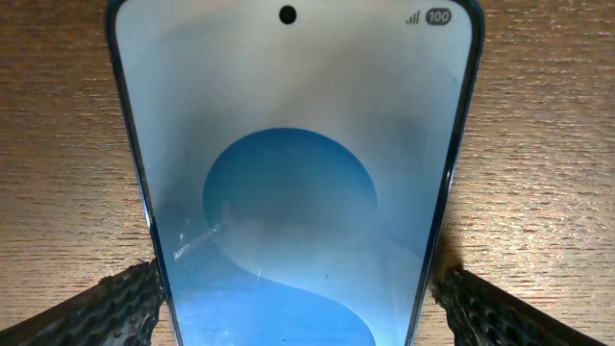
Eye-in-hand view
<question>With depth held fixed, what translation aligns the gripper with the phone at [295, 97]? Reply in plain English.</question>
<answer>0.2 cm left and 5.7 cm up, roughly.</answer>
